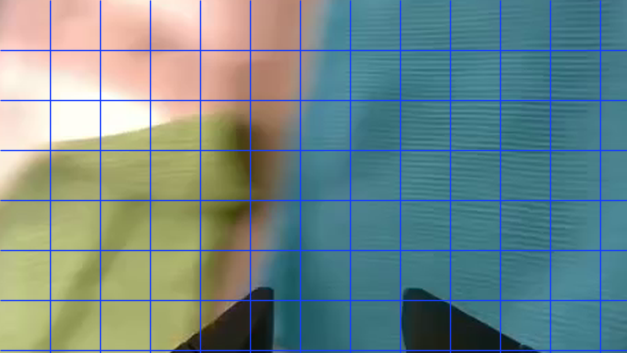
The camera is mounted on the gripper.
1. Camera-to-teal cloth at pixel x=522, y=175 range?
14.6 centimeters.
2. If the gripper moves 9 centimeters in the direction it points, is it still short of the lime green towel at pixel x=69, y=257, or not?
Yep.
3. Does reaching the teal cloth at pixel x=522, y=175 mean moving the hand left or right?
Right.
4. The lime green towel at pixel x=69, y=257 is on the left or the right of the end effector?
Left.
